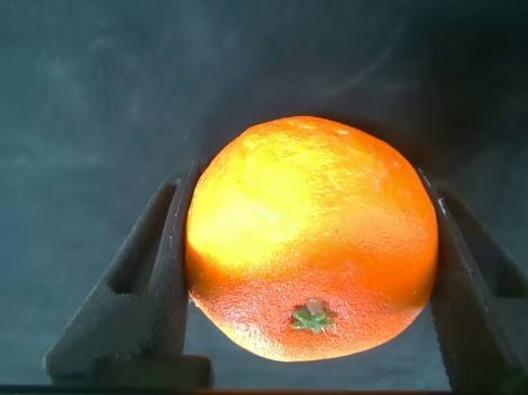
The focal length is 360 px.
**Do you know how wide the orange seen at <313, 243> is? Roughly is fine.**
About 69 mm.

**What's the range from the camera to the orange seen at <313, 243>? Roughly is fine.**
Estimated at 88 mm.

